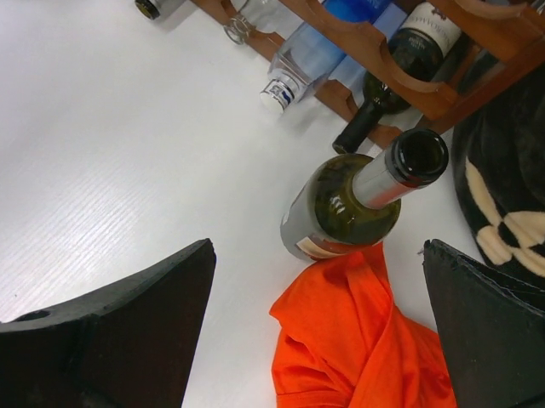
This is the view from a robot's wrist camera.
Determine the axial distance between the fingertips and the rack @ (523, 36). 17.7 centimeters
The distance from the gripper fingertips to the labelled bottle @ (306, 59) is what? 31.0 centimeters
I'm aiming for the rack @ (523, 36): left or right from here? Right
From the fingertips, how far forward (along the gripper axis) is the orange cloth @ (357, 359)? 3.2 centimeters
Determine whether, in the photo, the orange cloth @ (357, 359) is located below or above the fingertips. Below
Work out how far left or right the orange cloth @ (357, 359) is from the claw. 3.7 centimeters to the right
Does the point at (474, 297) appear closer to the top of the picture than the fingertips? No
